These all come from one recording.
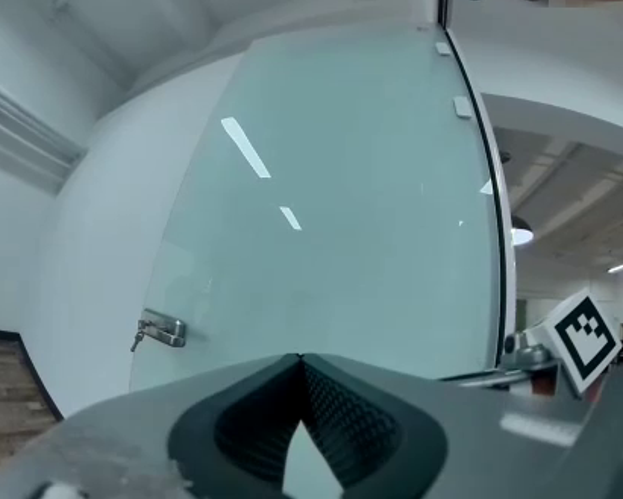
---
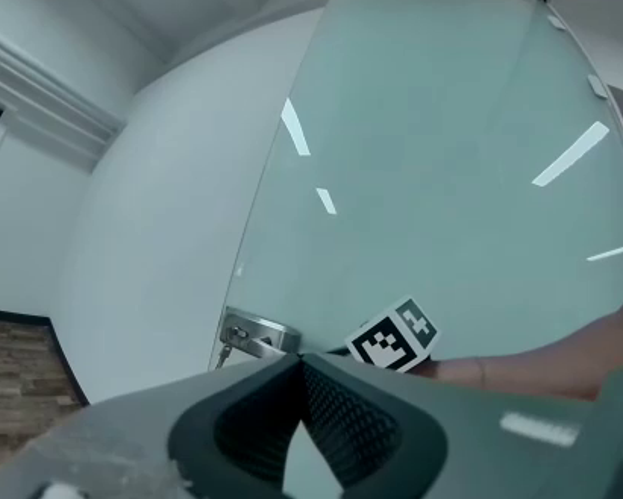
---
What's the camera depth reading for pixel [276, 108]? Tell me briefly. Roughly 24.8 inches.
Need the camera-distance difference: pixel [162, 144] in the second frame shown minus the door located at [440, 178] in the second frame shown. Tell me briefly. Pixel [162, 144] in the second frame shown is farther by 21.0 inches.
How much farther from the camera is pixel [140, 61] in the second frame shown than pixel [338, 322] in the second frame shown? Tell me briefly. It's 45.0 inches deeper.
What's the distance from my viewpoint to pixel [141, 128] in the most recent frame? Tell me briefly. That's 45.8 inches.
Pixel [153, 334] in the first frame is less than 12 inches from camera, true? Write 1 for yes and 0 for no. 0
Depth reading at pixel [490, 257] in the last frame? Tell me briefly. About 13.0 inches.
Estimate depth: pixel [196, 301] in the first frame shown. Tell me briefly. It's about 21.9 inches away.
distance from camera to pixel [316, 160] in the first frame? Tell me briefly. 22.9 inches or so.
